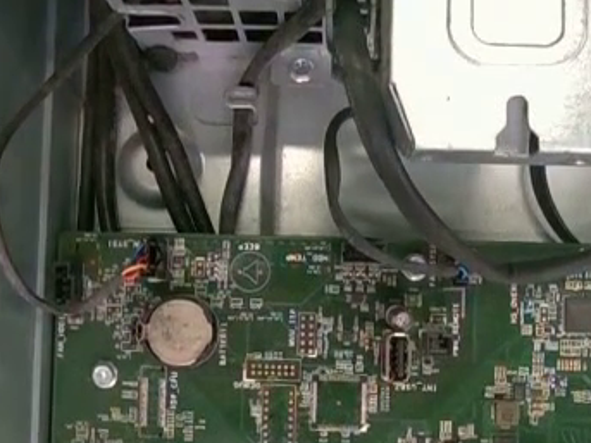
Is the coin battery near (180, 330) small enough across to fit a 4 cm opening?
yes

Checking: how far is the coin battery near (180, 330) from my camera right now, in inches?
around 8.1 in

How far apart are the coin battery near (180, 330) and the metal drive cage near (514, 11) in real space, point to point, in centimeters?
around 12.7 cm

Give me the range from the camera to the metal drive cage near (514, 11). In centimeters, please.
around 13.0 cm

